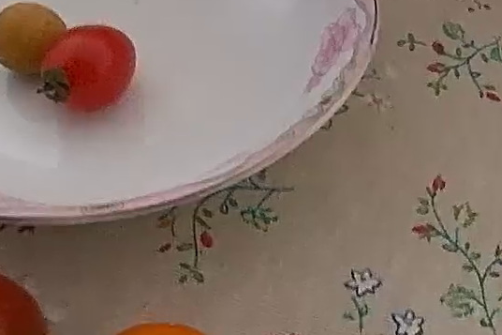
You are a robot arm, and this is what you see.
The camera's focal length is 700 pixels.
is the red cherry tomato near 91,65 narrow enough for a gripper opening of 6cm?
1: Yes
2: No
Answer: 1
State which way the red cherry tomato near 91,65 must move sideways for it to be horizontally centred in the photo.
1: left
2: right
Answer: 2
